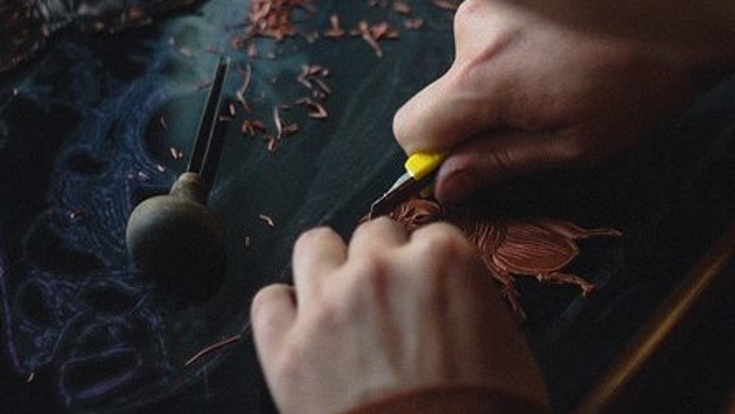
Question: Estimate the carving tool near <185, 216>'s real width, not how big it looks in the image.
Answer: approx. 4 centimeters

Question: How far from the camera would you say the copper-colored carving near <513, 244> is?
Answer: approx. 58 centimeters

Question: Estimate the distance between the camera and the carving tool near <185, 216>.
Answer: approx. 57 centimeters

